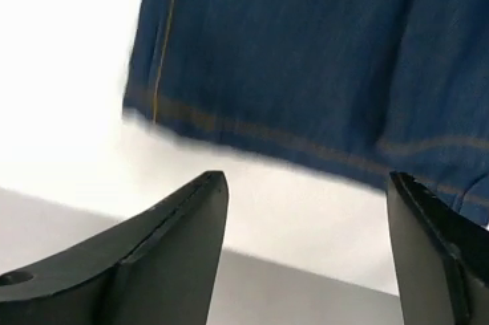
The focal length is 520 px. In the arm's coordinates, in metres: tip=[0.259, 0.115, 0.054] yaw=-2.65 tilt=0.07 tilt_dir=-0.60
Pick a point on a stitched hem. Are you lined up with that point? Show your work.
Stitched hem: at (320, 151)
Going straight down, the gripper lands at: (313, 83)
Error right in the image ≈ 0.002 m
Error up in the image ≈ -0.035 m
Image right, in the arm's axes = (cos(yaw), sin(yaw)) = (cos(-2.65), sin(-2.65)) = (-0.882, -0.472)
Image up, in the arm's axes = (-sin(yaw), cos(yaw)) = (0.472, -0.882)
Move = error right × image right + error up × image up = 0.002 × (-0.882, -0.472) + (-0.035) × (0.472, -0.882) = (-0.018, 0.030) m
New position = tip + move = (0.259, 0.115) + (-0.018, 0.030) = (0.241, 0.145) m
Length of the move = √((-0.018)² + 0.030²) = 0.035 m
Lined up (within 0.02 m)? 0.035 ≥ 0.02, so no
